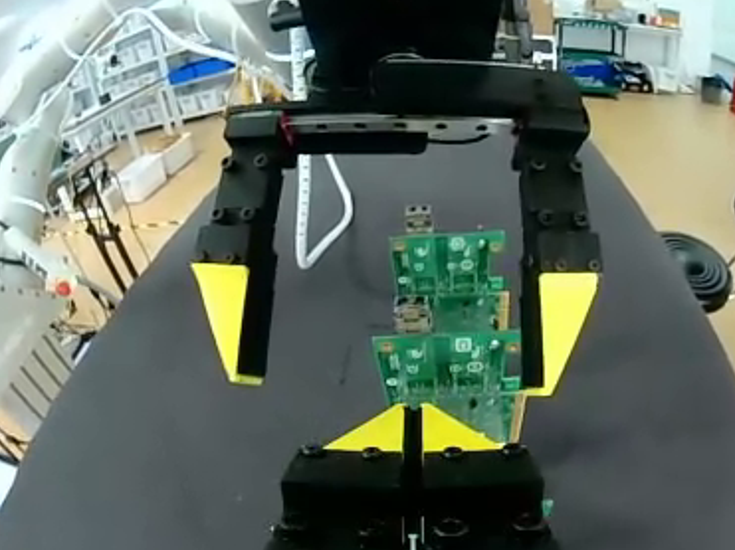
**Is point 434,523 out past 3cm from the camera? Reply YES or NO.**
YES.

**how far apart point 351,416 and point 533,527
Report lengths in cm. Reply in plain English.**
Straight-line distance, point 351,416 to point 533,527: 26.5cm.

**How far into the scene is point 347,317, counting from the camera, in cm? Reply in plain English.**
Point 347,317 lies at roughly 40.4cm from the camera.

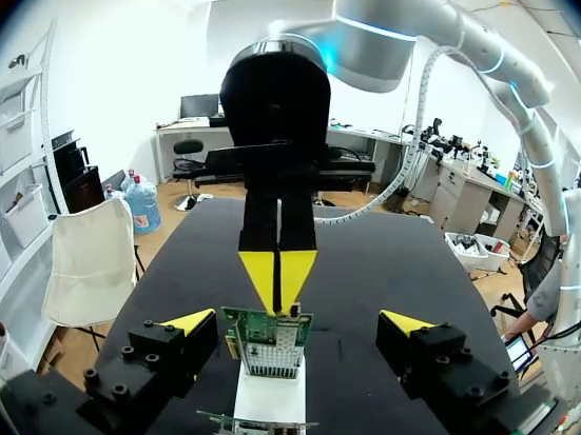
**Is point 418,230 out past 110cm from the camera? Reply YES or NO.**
NO.

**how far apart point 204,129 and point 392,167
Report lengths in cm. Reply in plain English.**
Straight-line distance, point 204,129 to point 392,167: 231.5cm.

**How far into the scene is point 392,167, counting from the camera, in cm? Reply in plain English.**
Point 392,167 lies at roughly 257.9cm from the camera.

